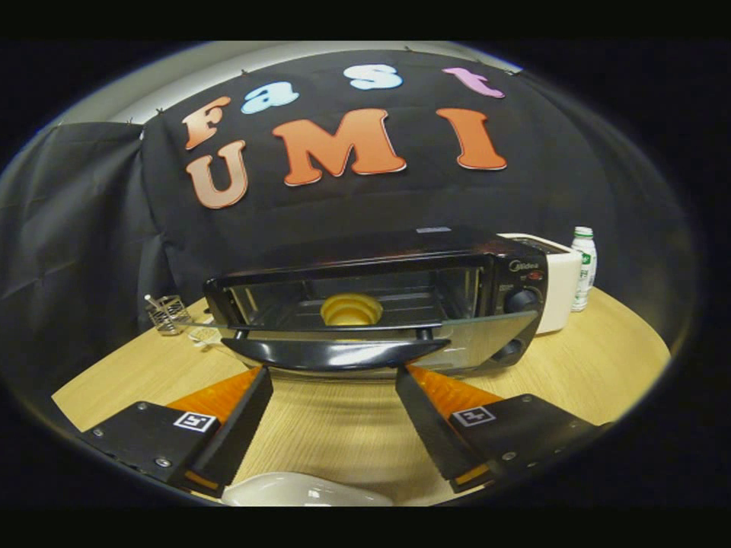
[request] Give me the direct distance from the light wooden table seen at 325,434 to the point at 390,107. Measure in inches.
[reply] 33
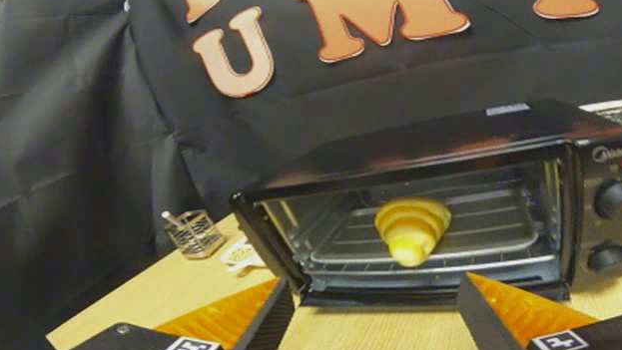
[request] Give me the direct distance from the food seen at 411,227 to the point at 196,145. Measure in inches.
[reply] 40
